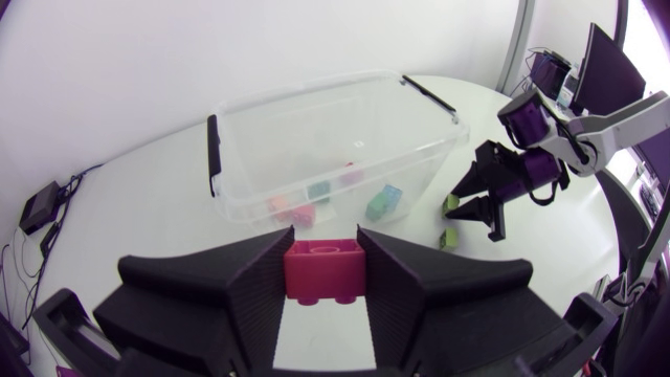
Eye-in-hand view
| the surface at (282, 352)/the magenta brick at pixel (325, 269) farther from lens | the surface at (282, 352) |
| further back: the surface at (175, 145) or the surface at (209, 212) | the surface at (175, 145) |
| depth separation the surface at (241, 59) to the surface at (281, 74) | 8.0 centimeters |
